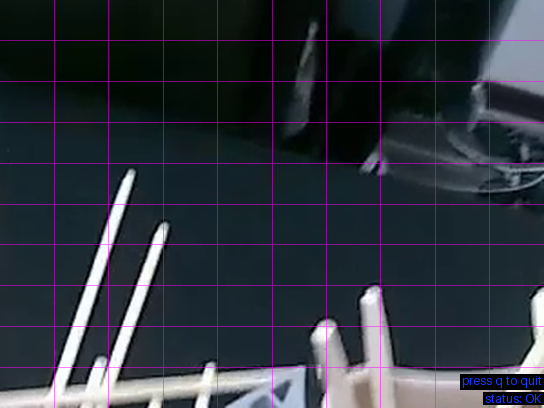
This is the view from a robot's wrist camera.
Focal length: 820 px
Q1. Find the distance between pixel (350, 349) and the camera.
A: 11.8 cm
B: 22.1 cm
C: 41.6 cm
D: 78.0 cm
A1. C: 41.6 cm

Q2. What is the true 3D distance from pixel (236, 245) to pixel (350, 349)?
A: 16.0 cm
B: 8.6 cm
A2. B: 8.6 cm

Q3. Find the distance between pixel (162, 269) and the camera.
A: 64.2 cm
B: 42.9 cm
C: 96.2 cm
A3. B: 42.9 cm

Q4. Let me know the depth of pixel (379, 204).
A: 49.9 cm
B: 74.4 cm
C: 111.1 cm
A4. A: 49.9 cm

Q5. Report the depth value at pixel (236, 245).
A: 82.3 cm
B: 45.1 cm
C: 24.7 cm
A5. B: 45.1 cm

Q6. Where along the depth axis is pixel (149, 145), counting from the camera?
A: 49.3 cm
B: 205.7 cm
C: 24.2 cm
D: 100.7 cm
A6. A: 49.3 cm

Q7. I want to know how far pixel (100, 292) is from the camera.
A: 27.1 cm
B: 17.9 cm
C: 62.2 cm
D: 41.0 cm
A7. D: 41.0 cm

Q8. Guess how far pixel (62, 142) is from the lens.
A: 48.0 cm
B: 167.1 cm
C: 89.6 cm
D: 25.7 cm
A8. A: 48.0 cm

